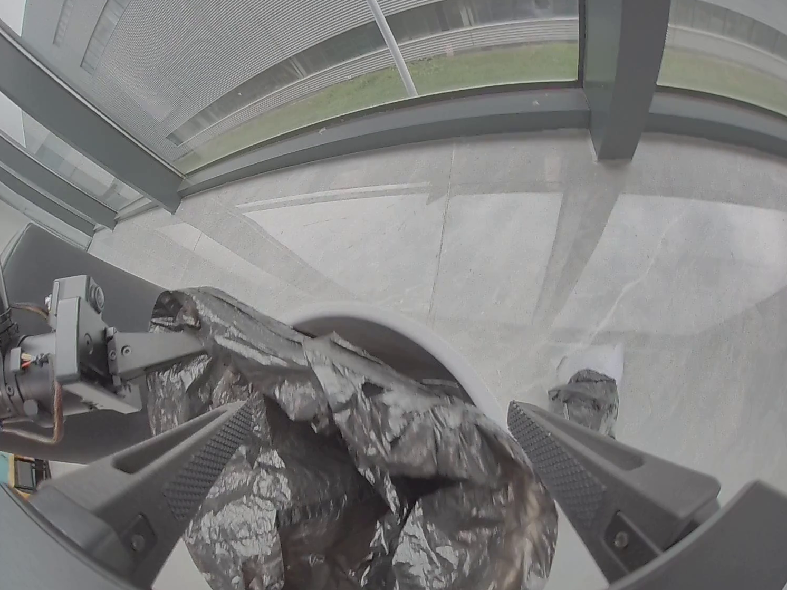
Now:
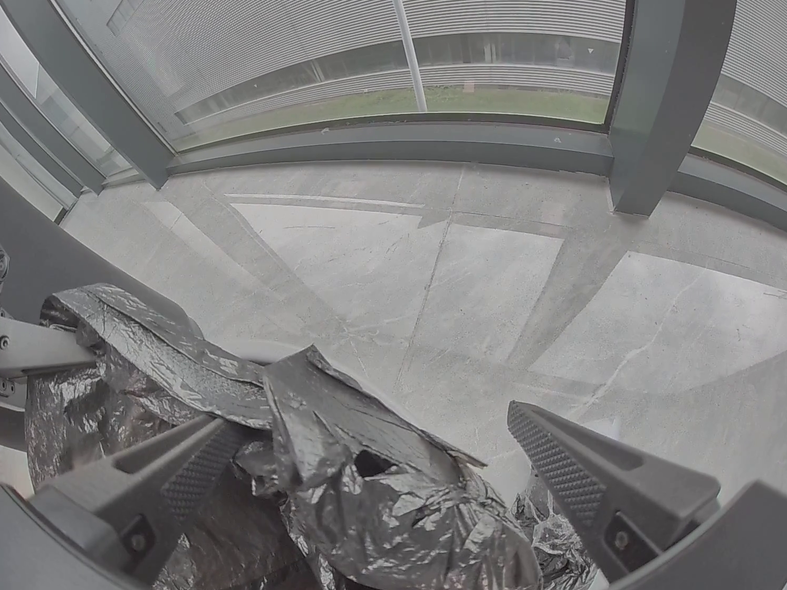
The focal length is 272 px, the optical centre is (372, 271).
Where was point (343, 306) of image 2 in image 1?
[368, 284]
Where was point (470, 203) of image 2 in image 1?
[465, 175]
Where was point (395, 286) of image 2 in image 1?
[410, 259]
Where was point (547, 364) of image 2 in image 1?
[552, 304]
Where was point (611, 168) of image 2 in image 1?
[590, 121]
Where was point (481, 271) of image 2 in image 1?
[483, 233]
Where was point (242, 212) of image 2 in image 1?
[258, 220]
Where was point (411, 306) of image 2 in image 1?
[427, 274]
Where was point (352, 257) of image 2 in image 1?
[369, 240]
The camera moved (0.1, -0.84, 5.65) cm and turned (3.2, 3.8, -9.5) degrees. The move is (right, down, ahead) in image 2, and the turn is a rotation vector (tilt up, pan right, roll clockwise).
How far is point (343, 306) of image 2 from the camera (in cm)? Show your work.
Match in image 1: (368, 284)
Lens distortion: small
Corrected for the turn = (368, 284) rotated by (-3.2, -3.8, 9.5) degrees = (347, 297)
Parallax in y = 297 - 306 = -9 px, too small to triangulate
Estimated depth: about 40.3 cm
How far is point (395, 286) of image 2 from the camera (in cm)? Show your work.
Match in image 1: (410, 259)
Lens distortion: small
Corrected for the turn = (410, 259) rotated by (-3.2, -3.8, 9.5) degrees = (392, 279)
Parallax in y = 279 - 286 = -7 px, too small to triangulate
Estimated depth: about 39.3 cm
